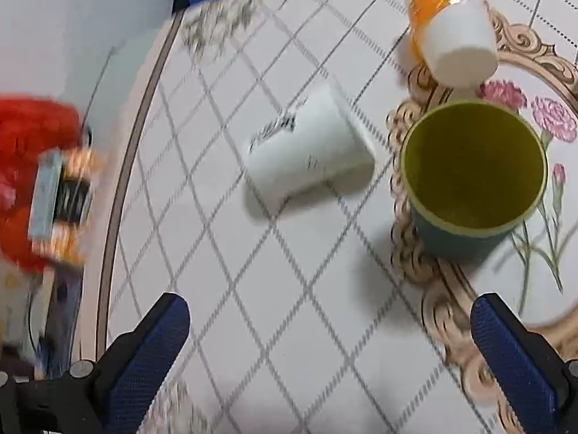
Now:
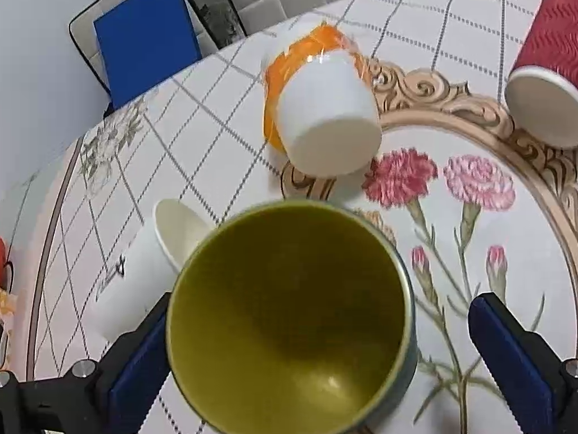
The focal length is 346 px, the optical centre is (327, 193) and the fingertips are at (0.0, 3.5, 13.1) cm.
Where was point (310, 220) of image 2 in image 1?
[501, 118]
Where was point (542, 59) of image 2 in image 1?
out of view
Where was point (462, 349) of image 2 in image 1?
[531, 226]
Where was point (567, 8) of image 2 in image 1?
out of view
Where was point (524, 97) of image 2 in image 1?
out of view
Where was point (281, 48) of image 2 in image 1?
out of view
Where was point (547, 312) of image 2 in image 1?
out of view
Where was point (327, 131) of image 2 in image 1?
[465, 55]
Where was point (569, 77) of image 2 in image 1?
out of view
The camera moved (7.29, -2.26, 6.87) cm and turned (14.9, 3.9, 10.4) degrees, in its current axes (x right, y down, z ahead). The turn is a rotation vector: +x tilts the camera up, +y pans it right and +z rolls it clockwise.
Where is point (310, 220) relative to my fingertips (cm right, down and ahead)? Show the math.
In image 1: (501, 118)
Lens distortion: too large to triangulate
Estimated depth ≈ 11.2 cm
Right of the camera = (x - centre x) · depth / focal length = (310 - 327) · 11.2 / 346 = -0.6 cm
Down from the camera = (y - centre y) · depth / focal length = (220 - 193) · 11.2 / 346 = 0.9 cm
Offset = (right, down, depth) - fingertips = (-0.6, 0.9, 11.2) - (0.0, 3.5, 13.1) = (-0.6, -2.6, -1.9) cm
Would the fingertips close on that exact spot? no
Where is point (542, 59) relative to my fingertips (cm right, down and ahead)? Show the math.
In image 1: out of view, so can't triangulate
Estimated depth ≈ 15.5 cm
Right of the camera ≈ 12.0 cm
Down from the camera ≈ -7.5 cm
Offset = (right, down, depth) - fingertips = (12.0, -7.5, 15.5) - (0.0, 3.5, 13.1) = (12.0, -11.0, 2.4) cm
Would the fingertips close on that exact spot? no
